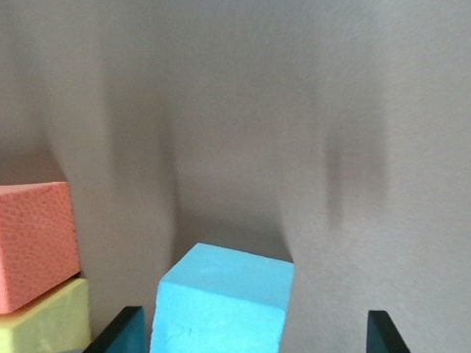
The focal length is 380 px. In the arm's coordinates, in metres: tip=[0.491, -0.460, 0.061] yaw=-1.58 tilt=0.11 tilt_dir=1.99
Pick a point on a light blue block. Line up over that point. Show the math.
Light blue block: pixel (222, 299)
Spot straight below the gripper: (256, 329)
Offset right in the image ≈ -0.012 m
Offset up in the image ≈ 0.017 m
Image right, in the arm's axes = (cos(yaw), sin(yaw)) = (cos(-1.58), sin(-1.58)) = (-0.009, -1.000)
Image up, in the arm's axes = (-sin(yaw), cos(yaw)) = (1.000, -0.009)
Move = offset right · image right + offset up · image up = -0.012 · (-0.009, -1.000) + 0.017 · (1.000, -0.009) = (0.017, 0.012) m
Target = tip + move = (0.491, -0.460) + (0.017, 0.012) = (0.508, -0.448) m
Length of the move = √(0.017² + 0.012²) = 0.021 m
Already lined up (within 0.02 m)? 0.021 ≥ 0.02, so no
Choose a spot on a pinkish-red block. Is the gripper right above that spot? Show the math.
Pinkish-red block: pixel (20, 230)
Spot straight below the gripper: (256, 329)
Offset right in the image ≈ -0.127 m
Offset up in the image ≈ 0.037 m
Image right, in the arm's axes = (cos(yaw), sin(yaw)) = (cos(-1.58), sin(-1.58)) = (-0.009, -1.000)
Image up, in the arm's axes = (-sin(yaw), cos(yaw)) = (1.000, -0.009)
Move = offset right · image right + offset up · image up = -0.127 · (-0.009, -1.000) + 0.037 · (1.000, -0.009) = (0.038, 0.127) m
Target = tip + move = (0.491, -0.460) + (0.038, 0.127) = (0.529, -0.333) m
Length of the move = √(0.038² + 0.127²) = 0.133 m
Lined up (within 0.02 m)? 0.133 ≥ 0.02, so no
